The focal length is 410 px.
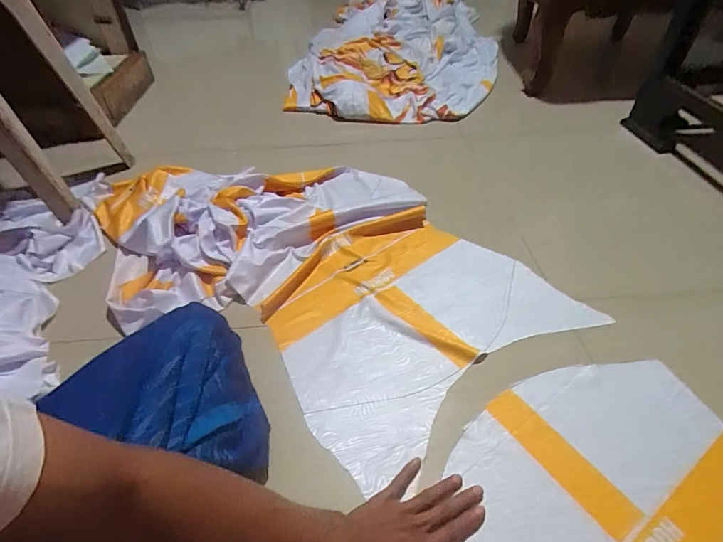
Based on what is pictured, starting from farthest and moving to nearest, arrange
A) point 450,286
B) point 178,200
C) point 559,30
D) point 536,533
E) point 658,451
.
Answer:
point 559,30 > point 178,200 > point 450,286 > point 658,451 > point 536,533

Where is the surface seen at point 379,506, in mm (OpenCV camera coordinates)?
(20, 261, 453)

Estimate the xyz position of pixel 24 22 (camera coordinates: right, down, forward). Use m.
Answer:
(-0.617, -0.456, 0.750)

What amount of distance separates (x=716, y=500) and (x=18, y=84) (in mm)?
1686

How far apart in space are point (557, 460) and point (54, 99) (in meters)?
1.408

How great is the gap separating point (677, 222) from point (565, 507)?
94.4cm

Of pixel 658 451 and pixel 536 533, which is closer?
pixel 536 533

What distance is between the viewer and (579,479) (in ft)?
1.626

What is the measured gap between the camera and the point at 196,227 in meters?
0.790

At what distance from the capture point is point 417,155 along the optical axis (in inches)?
47.95

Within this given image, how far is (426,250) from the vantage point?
79.4 centimetres

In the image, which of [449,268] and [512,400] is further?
[449,268]

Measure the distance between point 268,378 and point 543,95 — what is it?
1.277 m

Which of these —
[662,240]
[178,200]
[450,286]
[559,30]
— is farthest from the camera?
[559,30]

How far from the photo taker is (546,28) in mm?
1208

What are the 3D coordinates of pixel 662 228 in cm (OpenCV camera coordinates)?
(81.2, -11.4, 110.4)

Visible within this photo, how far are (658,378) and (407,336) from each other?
0.361 meters

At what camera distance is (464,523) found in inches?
17.80

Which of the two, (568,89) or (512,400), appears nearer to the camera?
(512,400)

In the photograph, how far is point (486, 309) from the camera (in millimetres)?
684

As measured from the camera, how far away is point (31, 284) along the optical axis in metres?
0.713

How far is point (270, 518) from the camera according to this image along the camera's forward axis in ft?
1.168

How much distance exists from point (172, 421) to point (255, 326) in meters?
0.261
